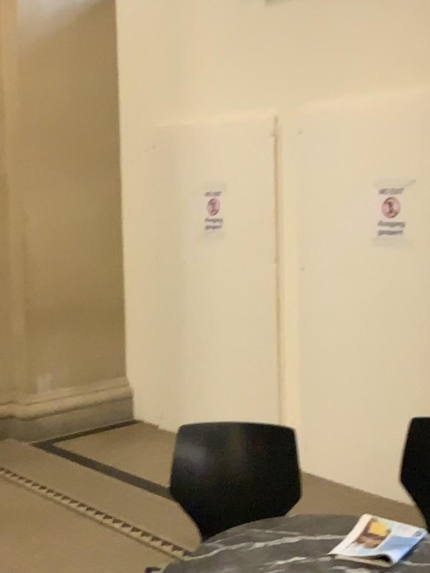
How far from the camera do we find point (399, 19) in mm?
4332

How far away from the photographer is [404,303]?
4.44 meters

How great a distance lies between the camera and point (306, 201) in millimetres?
4888

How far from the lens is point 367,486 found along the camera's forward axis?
4.67 metres

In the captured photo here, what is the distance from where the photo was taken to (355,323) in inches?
184

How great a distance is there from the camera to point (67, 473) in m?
5.05

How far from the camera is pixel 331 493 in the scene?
462 cm

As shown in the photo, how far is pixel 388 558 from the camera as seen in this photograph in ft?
6.74
